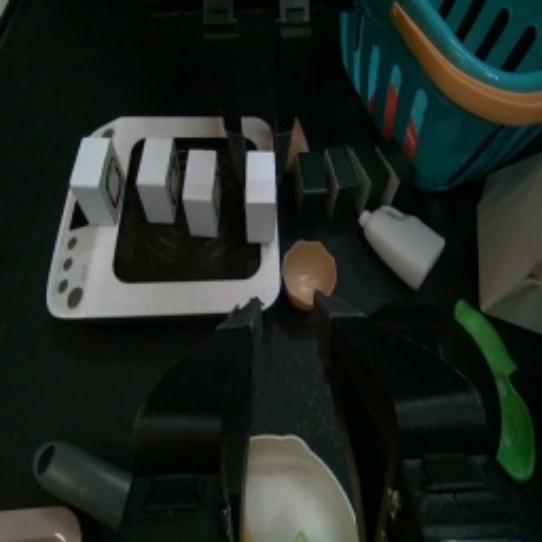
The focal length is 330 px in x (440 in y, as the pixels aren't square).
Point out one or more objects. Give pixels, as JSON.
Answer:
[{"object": "white pan", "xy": [286, 500]}, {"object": "tray", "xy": [85, 286]}]

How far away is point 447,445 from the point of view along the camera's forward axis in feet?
0.23

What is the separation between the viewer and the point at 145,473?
70 mm

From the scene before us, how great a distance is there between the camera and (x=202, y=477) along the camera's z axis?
0.231ft
